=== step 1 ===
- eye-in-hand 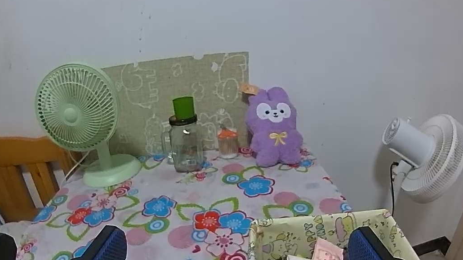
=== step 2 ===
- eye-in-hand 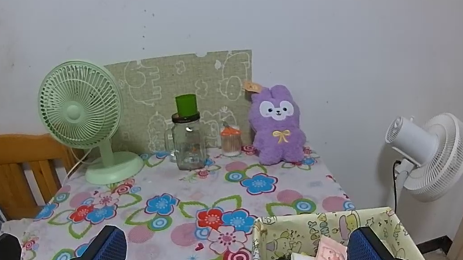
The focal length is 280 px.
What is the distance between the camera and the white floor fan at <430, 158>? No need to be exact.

671mm

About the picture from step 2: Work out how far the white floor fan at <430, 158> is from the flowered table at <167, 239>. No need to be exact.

735mm

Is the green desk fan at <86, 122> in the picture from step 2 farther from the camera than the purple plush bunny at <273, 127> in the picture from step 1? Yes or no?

no

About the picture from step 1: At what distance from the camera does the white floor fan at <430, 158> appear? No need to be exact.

667mm

